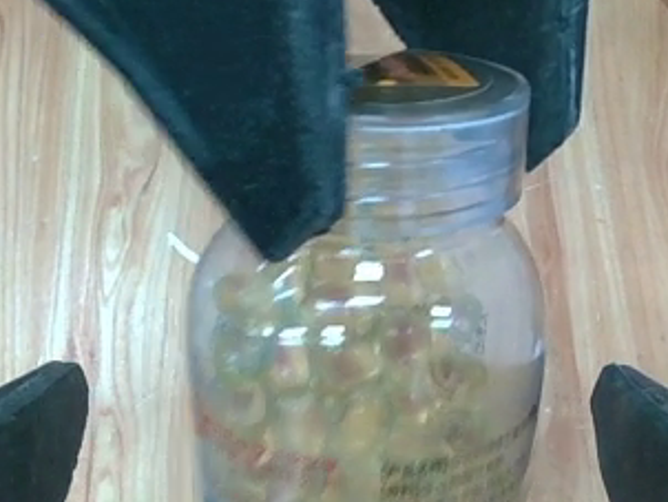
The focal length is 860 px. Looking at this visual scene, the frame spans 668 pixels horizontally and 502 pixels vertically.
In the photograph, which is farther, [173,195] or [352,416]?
[173,195]

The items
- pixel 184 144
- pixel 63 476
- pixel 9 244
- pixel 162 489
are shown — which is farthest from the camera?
pixel 9 244

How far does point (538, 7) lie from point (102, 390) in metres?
0.283

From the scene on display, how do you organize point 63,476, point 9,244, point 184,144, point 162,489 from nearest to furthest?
point 184,144 → point 63,476 → point 162,489 → point 9,244

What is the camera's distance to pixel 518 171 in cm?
10.2

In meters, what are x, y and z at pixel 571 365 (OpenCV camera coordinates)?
(0.104, 0.050, 0.370)

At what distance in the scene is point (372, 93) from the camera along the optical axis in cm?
9.4

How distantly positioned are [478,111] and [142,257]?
29.7 centimetres

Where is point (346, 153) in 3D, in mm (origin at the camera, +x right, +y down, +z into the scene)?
(1, -10, 86)

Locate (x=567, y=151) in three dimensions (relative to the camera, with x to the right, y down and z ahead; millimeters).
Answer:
(112, -47, 408)

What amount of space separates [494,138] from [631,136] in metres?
0.346

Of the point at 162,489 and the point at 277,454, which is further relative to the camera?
the point at 162,489

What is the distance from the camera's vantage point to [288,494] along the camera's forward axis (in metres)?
0.103

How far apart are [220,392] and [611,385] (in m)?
0.070

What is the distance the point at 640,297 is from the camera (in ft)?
1.258

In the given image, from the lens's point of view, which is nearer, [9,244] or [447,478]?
[447,478]

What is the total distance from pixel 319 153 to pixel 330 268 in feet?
0.055

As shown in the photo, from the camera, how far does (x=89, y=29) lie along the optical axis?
0.094 meters

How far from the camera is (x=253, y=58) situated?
8.2 cm

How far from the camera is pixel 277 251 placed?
91 millimetres

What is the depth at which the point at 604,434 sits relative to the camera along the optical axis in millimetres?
143

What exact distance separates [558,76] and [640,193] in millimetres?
311

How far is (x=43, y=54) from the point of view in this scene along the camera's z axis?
1.327ft
